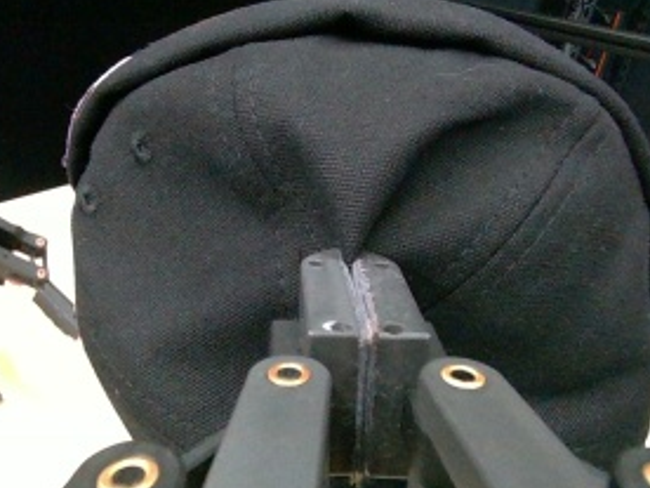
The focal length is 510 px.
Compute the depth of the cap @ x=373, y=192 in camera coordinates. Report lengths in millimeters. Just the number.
103

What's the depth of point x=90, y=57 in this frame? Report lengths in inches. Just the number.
44.5

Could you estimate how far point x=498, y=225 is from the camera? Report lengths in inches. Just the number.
4.3

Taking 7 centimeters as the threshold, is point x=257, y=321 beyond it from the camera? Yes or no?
Yes

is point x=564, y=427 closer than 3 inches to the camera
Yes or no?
No

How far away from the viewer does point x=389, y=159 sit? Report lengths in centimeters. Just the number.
10.4

